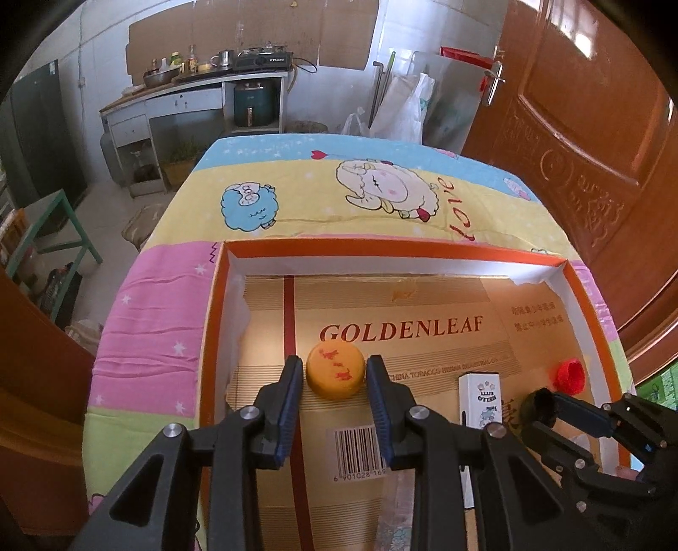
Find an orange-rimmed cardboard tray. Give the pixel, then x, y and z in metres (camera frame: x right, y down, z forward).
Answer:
(220, 297), at (-0.059, 0.001, 0.124)

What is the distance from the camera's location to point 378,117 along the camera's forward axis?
1.218m

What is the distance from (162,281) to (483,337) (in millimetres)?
223

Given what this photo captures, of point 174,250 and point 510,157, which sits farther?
point 510,157

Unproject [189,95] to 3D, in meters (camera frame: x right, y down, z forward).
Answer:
(-0.783, -1.064, 0.899)

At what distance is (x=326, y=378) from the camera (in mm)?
114

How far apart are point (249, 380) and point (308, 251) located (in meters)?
0.079

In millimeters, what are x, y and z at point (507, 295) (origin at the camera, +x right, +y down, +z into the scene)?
(137, 0, 178)

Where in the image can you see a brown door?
[593,127]

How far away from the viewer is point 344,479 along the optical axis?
0.100 m

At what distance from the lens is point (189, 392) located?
11.6 centimetres

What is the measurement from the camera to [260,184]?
0.749ft

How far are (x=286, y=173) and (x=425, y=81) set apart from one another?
116.0 cm

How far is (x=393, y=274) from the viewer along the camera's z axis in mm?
172

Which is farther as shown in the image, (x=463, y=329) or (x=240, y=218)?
(x=240, y=218)

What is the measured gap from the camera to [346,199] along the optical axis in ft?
0.737

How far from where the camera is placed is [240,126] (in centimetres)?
122.0

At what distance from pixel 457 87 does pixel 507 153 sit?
0.867 metres

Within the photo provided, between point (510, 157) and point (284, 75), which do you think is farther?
point (284, 75)

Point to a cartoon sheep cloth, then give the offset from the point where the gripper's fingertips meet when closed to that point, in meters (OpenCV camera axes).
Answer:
[297, 199], offset (-0.035, -0.120, 0.087)

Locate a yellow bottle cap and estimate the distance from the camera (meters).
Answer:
(335,371), 0.117 meters
